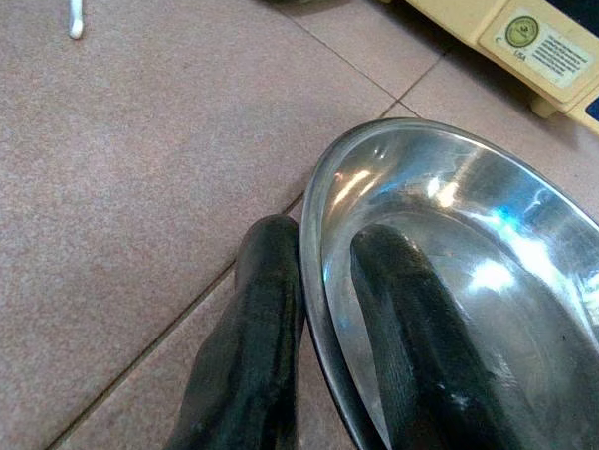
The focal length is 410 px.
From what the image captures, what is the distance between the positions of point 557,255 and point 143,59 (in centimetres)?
20.2

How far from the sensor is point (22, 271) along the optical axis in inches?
3.94

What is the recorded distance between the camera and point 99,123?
0.135m

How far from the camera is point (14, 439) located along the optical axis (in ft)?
0.268

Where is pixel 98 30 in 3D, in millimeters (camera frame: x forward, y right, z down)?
(162, -81, -78)

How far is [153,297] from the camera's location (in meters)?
0.110

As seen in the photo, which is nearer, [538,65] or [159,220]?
[159,220]

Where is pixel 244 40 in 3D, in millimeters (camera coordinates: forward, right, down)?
(202, -28, -93)

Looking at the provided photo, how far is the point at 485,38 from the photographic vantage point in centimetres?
27.1

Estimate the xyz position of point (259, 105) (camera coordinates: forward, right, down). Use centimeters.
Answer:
(17.7, -1.8, -5.3)

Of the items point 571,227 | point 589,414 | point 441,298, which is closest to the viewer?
point 441,298

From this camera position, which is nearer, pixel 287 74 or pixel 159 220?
pixel 159 220

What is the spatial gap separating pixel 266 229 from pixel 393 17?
0.272 m

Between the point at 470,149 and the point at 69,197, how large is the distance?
0.512 ft

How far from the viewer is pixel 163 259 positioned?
11.7 cm

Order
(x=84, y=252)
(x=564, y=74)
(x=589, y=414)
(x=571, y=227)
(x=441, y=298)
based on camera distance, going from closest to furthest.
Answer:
(x=441, y=298) → (x=84, y=252) → (x=589, y=414) → (x=571, y=227) → (x=564, y=74)

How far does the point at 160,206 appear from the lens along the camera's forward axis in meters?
0.127

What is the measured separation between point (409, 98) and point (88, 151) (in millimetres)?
184

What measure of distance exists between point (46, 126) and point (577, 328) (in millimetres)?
221

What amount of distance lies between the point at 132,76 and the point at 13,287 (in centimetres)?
9.3

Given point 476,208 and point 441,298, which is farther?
point 476,208

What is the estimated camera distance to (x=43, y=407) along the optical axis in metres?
0.086

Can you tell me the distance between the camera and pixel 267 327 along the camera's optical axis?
0.206 feet
